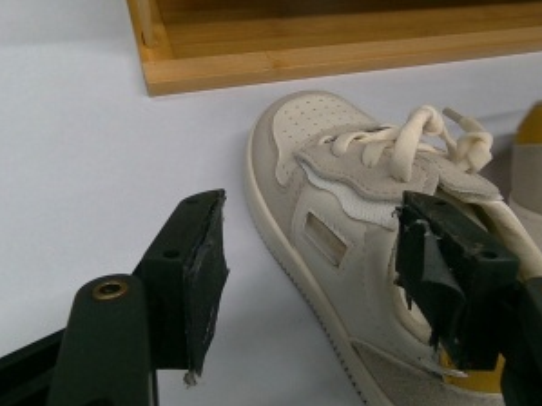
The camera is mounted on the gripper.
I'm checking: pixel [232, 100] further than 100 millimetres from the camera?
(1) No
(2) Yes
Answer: 2
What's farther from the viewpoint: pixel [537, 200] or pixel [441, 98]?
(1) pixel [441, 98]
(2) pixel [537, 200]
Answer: 1
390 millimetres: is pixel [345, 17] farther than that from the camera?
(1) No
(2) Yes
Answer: 1
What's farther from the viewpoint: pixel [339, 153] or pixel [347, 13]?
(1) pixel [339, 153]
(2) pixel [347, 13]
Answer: 2
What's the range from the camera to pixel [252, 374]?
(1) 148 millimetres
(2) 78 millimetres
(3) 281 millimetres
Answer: 1
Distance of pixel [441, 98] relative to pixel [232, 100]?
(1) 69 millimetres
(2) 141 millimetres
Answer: 2
